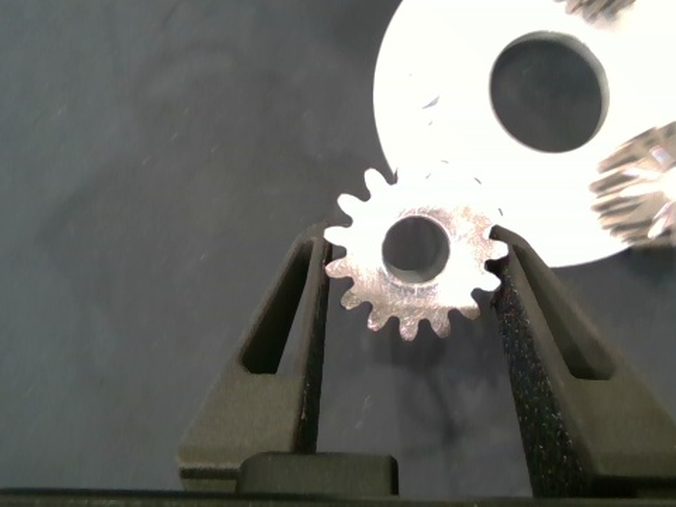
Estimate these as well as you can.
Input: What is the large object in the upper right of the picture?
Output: It is a shiny, pale round plate with a hole in it and toothed metal parts on top.
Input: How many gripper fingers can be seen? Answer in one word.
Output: Two
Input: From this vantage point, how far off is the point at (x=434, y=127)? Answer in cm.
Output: about 17.7 cm
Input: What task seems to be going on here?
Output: Assembling a set of gears
